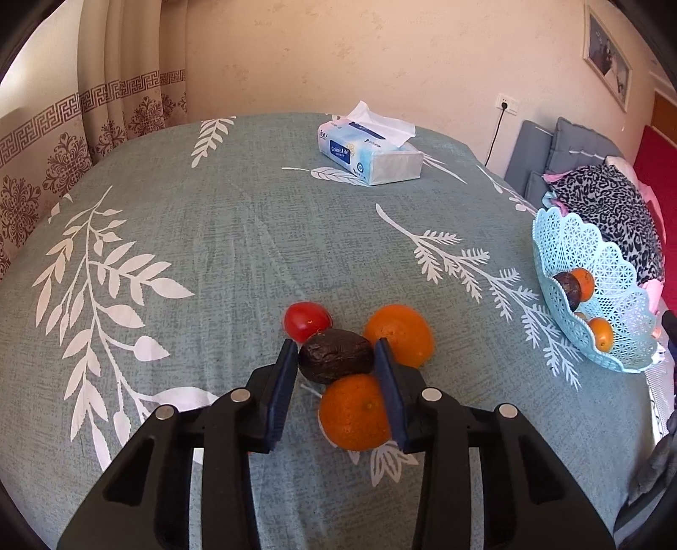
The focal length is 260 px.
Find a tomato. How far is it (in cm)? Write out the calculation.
Position in the image: (307, 321)
Edge pixels: (285, 331), (324, 308)
Apparent size = √((324 − 285)² + (331 − 308)²) = 45 px
Physical size ≈ 2.7 cm
Distance from the camera = focal length × physical size ÷ apparent size = 260 × 2.7 ÷ 45 = 15.6 cm
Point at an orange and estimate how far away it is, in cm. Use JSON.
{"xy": [400, 334], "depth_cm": 13.5}
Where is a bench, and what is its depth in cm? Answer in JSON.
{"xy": [237, 237], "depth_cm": 21.1}
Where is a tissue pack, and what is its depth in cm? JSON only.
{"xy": [369, 148], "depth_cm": 26.8}
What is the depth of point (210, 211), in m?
0.23
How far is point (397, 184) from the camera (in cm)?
30.2
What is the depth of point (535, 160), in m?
1.07
